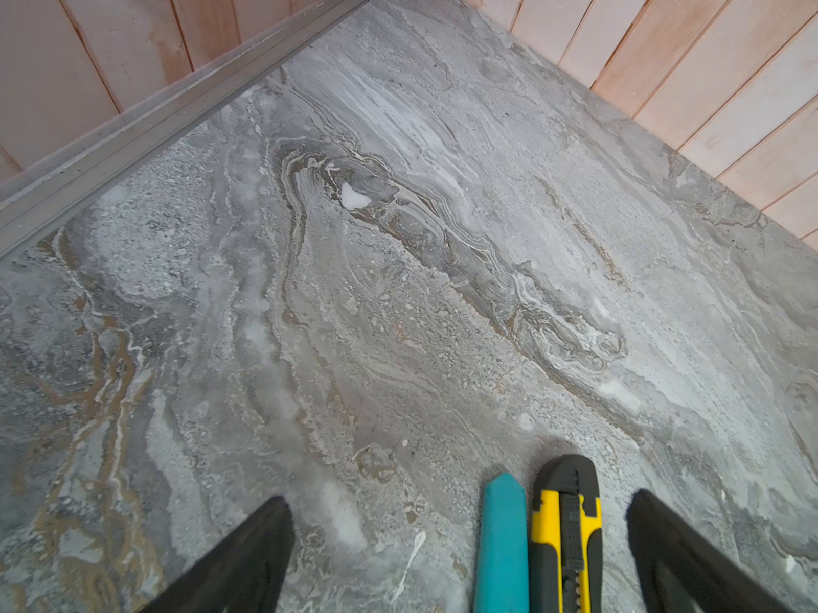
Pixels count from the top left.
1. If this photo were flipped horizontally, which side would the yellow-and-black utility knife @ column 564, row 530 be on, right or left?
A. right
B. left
B. left
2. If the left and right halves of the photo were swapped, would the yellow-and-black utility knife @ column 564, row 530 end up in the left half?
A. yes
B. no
A. yes
